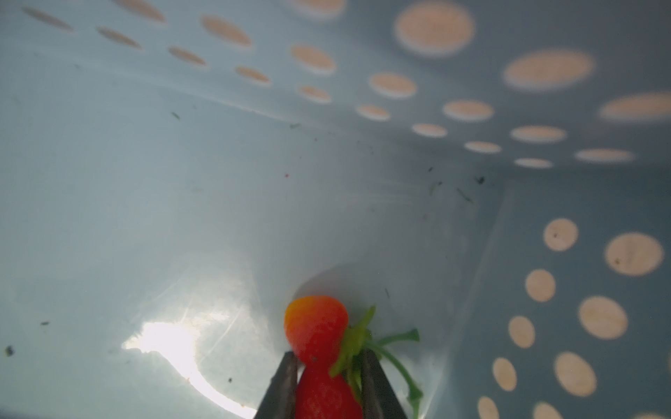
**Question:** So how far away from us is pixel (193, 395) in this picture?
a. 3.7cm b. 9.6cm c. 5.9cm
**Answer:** b

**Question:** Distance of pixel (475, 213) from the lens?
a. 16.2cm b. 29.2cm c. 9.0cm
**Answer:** c

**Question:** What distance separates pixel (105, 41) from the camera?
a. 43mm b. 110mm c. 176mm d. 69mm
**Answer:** d

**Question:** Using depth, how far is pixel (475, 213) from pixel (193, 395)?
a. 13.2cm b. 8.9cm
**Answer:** a

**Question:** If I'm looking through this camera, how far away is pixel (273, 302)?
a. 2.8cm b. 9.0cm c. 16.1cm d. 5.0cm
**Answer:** b

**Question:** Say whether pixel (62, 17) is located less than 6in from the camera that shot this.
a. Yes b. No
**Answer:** a

